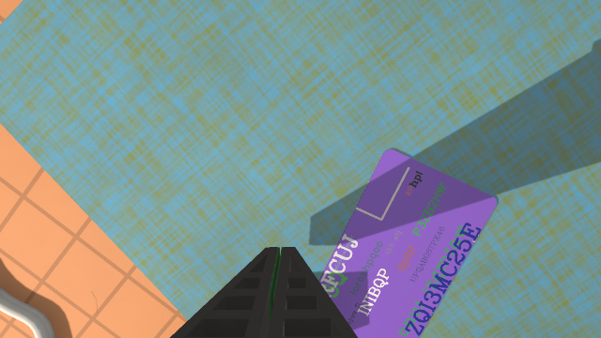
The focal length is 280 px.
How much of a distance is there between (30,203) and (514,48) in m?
0.220

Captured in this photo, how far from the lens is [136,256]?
12.8 centimetres

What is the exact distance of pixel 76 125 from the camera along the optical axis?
0.120 metres

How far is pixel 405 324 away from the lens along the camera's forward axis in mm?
128

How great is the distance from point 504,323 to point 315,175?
112 millimetres

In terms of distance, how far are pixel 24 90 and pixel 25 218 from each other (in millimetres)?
58

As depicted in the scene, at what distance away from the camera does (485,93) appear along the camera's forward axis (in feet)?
0.374

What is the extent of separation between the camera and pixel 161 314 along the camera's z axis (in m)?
0.134

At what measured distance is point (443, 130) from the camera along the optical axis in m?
0.116

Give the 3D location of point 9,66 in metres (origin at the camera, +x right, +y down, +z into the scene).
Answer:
(-0.123, -0.043, 0.117)

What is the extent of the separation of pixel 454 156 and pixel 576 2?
2.91 inches

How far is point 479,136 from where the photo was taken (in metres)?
0.116

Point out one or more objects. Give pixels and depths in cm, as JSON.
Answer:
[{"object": "card", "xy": [403, 247], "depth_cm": 12.3}]

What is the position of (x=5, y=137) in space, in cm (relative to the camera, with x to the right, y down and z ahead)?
(-13.2, -1.4, 12.4)

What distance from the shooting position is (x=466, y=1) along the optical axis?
10.9 cm
